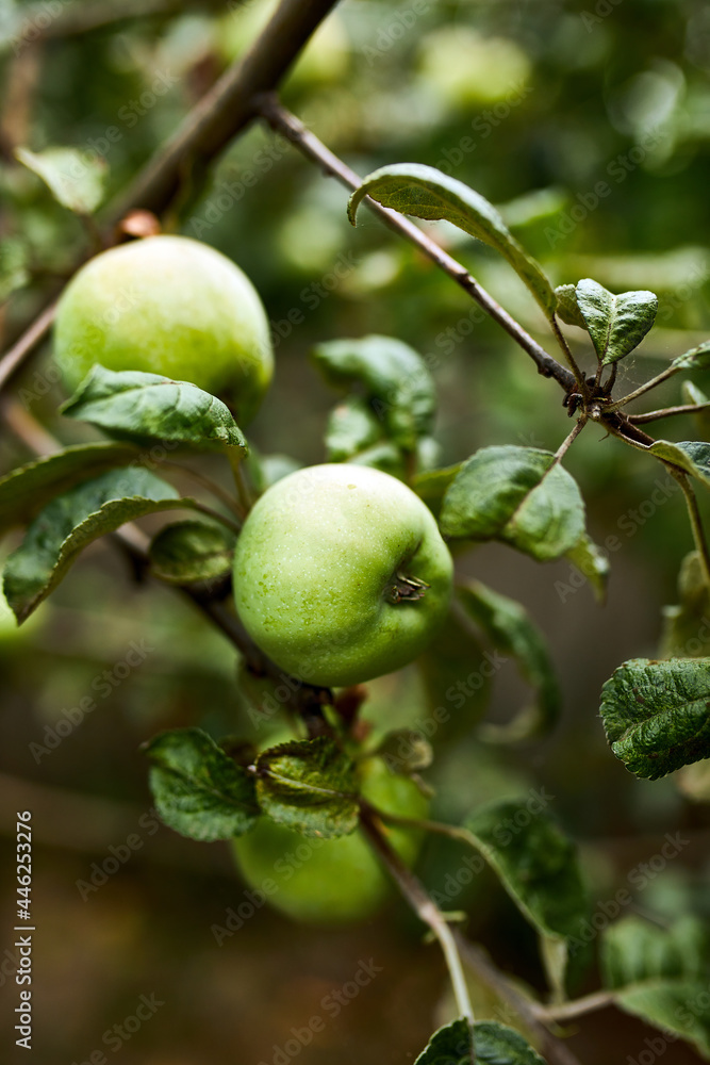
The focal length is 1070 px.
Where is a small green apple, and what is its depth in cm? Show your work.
Pixel: (341, 574)
Endpoints: (319, 465), (362, 678)
Size in pixels = √((362 − 319)² + (678 − 465)²) = 217 px
Actual size ≈ 6.0 cm
Depth = focal length × actual size / size in pixels = 1070 × 6.0 / 217 = 29.6 cm
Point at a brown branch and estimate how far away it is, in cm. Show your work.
Pixel: (412, 234)
Endpoints: (261, 100), (574, 383)
Size in pixels = √((574 − 261)² + (383 − 100)²) = 422 px
Actual size ≈ 12.6 cm
Depth = focal length × actual size / size in pixels = 1070 × 12.6 / 422 = 31.9 cm
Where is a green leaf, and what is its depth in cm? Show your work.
Pixel: (455, 210)
Endpoints: (374, 171), (555, 295)
Size in pixels = √((555 − 374)² + (295 − 171)²) = 219 px
Actual size ≈ 5.4 cm
Depth = focal length × actual size / size in pixels = 1070 × 5.4 / 219 = 26.4 cm
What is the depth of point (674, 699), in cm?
28.2
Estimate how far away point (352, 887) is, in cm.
38.5
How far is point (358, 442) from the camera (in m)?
0.351
